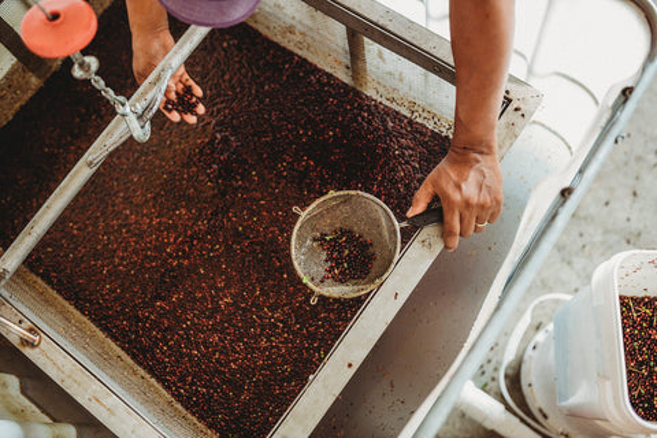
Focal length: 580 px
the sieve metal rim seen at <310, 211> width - 14 cm
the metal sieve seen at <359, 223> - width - 14 cm
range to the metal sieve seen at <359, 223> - 79 cm
